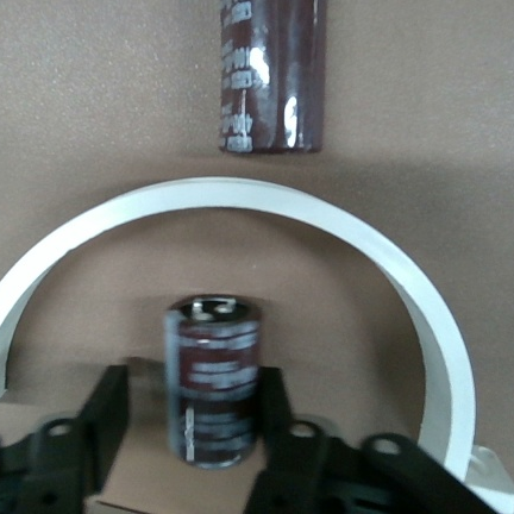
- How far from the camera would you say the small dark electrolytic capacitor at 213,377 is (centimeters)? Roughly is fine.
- 13cm.
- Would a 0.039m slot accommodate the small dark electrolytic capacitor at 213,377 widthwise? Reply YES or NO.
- YES.
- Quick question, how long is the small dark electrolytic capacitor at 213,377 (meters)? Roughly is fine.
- 0.05m.
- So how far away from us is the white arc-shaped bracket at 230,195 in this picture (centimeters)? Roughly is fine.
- 13cm.
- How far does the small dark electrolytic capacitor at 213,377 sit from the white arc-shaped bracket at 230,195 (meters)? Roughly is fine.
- 0.05m.
